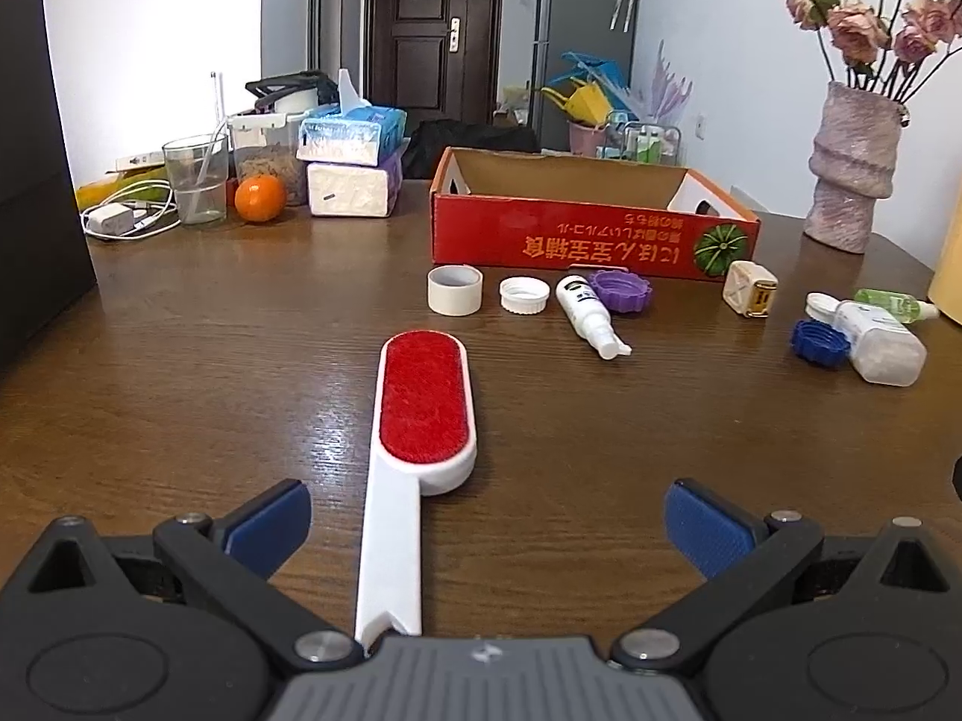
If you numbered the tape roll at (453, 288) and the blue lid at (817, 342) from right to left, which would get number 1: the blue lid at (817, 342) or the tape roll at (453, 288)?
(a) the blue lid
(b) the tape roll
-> a
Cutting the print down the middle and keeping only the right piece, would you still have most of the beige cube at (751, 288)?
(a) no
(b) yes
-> b
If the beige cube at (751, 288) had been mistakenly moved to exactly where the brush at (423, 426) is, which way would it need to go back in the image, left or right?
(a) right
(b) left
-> a
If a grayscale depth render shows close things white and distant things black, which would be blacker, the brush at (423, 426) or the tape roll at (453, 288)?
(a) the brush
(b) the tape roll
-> b
